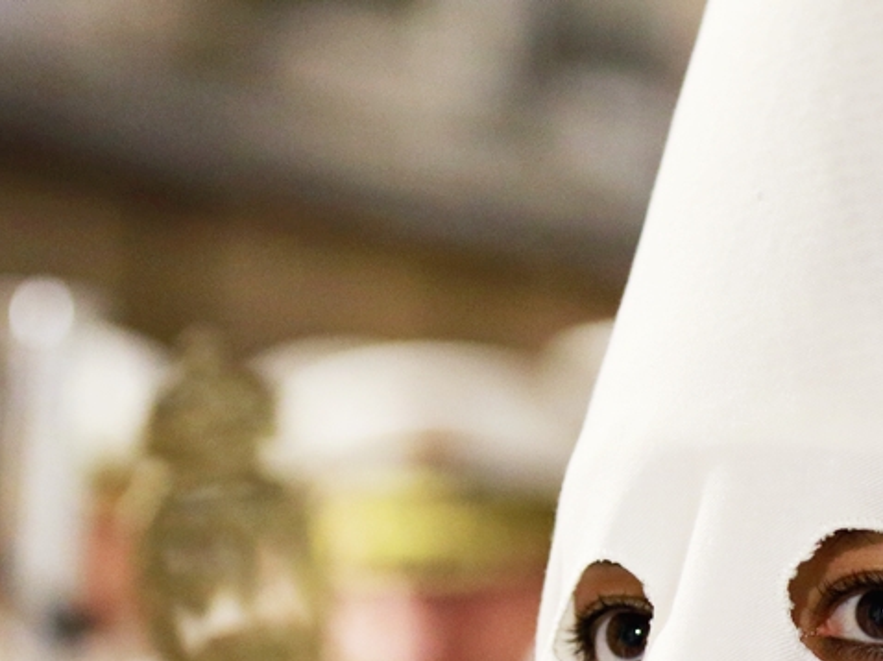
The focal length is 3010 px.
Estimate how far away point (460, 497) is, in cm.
247.7
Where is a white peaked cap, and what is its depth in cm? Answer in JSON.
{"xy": [425, 455], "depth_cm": 246.2}
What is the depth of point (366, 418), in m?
2.452
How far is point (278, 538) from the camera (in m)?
1.352
